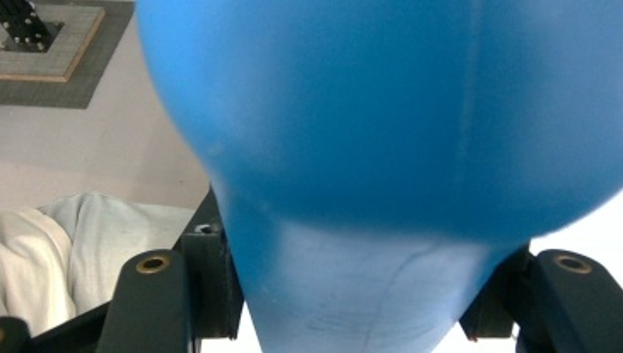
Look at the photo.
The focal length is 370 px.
Checking: how far is the point at [108, 57] from my camera right now?
Answer:
137.3 cm
Checking: how far is the point at [553, 147] from my camera right now?
Answer:
4.1 cm
Checking: how far is the point at [46, 52] from my camera right now?
Answer:
134.2 cm
Checking: how far is the point at [5, 237] from my camera right now?
Answer:
37.4 cm
Checking: how far is the point at [413, 251] from my camera right now?
Answer:
5.0 cm
Checking: how far is the point at [9, 137] from my camera right now?
Answer:
116.5 cm
Need depth of the point at [62, 283] from the camera.
Answer:
37.4 cm
